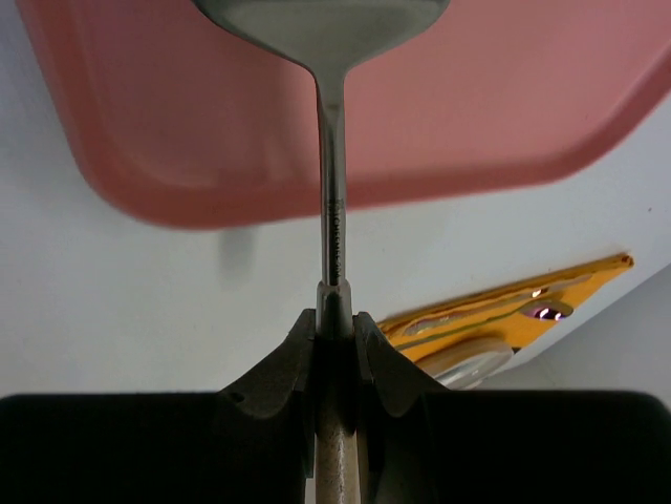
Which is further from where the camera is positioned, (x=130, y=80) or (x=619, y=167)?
(x=619, y=167)

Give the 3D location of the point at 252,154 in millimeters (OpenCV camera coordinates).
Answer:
(-30, -34, 135)

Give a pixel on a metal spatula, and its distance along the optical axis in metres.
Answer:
[332, 211], 0.108 metres

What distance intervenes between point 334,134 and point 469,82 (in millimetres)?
69

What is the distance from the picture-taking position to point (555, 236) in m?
0.303

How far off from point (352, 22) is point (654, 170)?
0.891ft

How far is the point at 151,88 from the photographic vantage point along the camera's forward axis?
4.13 inches

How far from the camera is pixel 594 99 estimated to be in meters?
0.179

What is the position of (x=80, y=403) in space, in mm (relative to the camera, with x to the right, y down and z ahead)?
(-21, 12, 33)

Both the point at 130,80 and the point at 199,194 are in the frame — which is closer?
the point at 130,80

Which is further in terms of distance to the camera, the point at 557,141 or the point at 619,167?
the point at 619,167

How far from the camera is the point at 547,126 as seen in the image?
18.2 cm

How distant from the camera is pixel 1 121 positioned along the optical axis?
3.91 inches

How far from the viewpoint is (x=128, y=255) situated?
0.155 m

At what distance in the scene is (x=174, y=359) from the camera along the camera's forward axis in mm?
242

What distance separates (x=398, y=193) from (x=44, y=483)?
163 mm

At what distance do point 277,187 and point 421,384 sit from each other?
9.6cm

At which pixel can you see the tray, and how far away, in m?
(503, 105), 0.160 m

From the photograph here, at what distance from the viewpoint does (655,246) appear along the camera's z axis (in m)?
0.439
